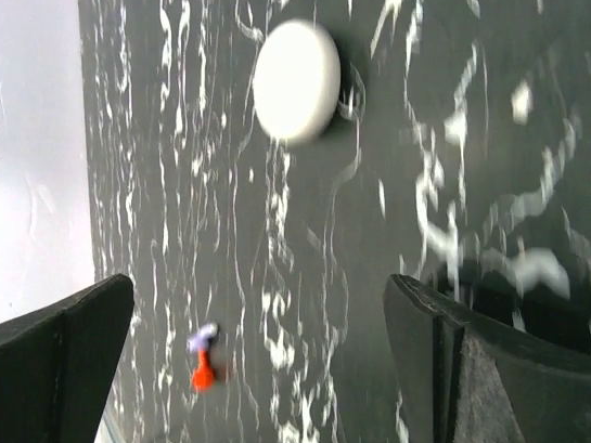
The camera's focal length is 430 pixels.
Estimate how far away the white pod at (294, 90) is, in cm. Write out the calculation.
True span ≈ 5.2 cm
Edges: (283, 143), (310, 20)
Span in the image = sqrt((310 - 283)^2 + (143 - 20)^2) = 126 px
Depth = focal length * true span / span in the image = 430 * 5.2 / 126 = 17.7 cm
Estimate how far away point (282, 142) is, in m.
0.221
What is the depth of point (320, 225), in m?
0.201
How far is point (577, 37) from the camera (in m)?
0.107
